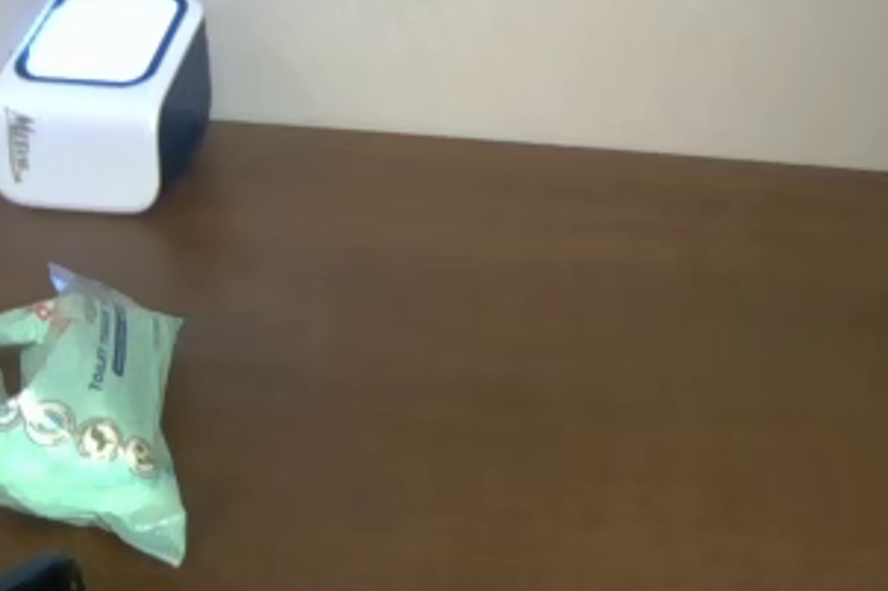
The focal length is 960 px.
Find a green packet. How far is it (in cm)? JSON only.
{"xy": [66, 463], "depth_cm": 29.7}
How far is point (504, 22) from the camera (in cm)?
59.2
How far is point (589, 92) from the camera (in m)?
0.612
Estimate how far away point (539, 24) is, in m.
0.592
